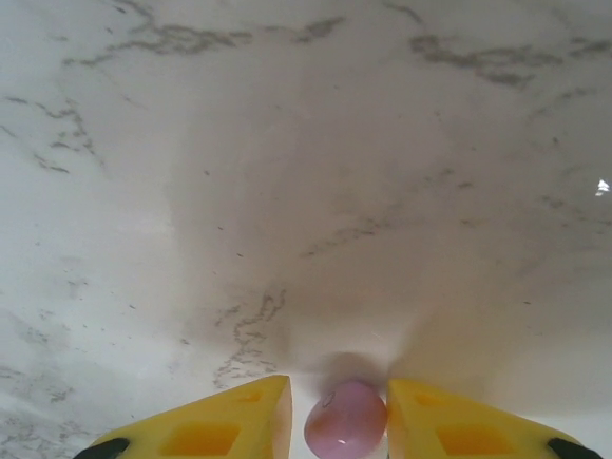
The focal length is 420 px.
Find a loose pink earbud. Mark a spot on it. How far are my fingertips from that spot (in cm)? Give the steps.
Where the fingertips would meet: pixel (339, 395), depth ≈ 9.3 cm
Loose pink earbud: pixel (347, 419), depth ≈ 8.7 cm
Forward = object depth - fingertip depth = 8.7 - 9.3 = -0.6 cm
Right of the fingertips ≈ 0.2 cm
Down from the fingertips ≈ 0.3 cm
Total distance = √(forward² + right² + down²) = √((-0.6)² + 0.2² + 0.3²) = 0.7 cm
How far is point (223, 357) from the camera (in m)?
0.10
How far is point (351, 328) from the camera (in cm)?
8.7
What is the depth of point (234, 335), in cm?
9.7
